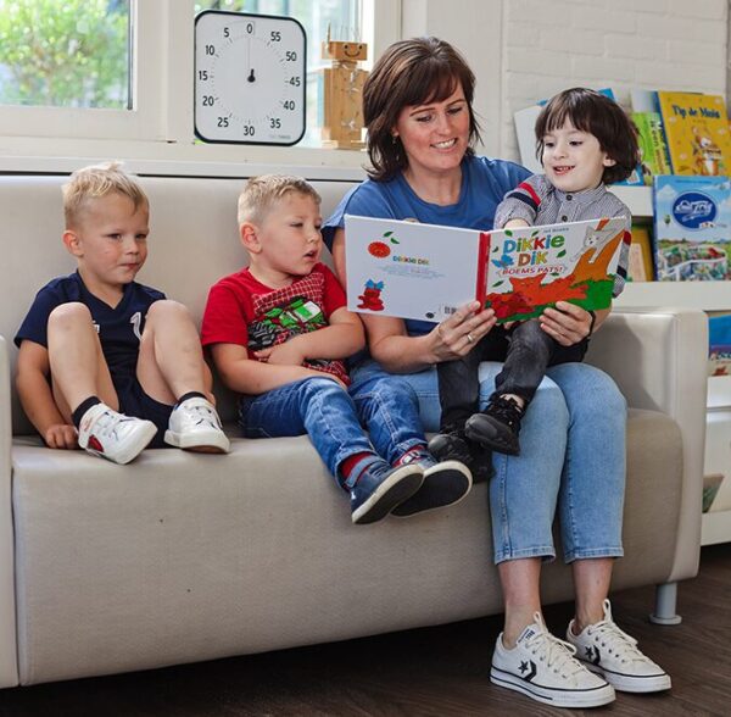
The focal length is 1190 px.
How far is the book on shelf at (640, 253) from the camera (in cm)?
331.8
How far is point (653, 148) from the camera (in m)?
3.30
